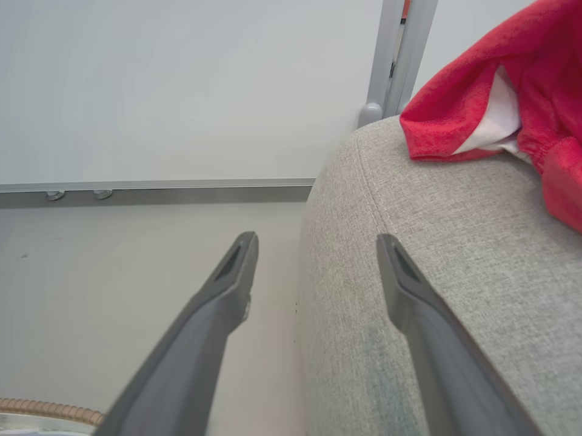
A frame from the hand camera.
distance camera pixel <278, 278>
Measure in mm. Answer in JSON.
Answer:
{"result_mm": 525}
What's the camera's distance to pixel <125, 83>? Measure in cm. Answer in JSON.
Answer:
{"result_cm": 47.1}
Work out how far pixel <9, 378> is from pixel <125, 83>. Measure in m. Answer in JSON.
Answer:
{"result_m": 0.461}
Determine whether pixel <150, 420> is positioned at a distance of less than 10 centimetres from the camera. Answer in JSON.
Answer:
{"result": true}
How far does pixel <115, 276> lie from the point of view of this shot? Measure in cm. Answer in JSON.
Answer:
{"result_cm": 53.3}
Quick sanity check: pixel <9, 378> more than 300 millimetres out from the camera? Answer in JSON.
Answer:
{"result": true}
